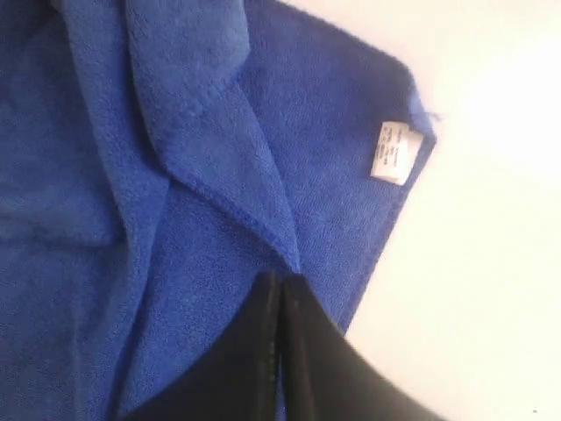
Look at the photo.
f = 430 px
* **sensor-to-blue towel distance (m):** 0.196
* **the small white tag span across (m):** 0.019
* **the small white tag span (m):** 0.029
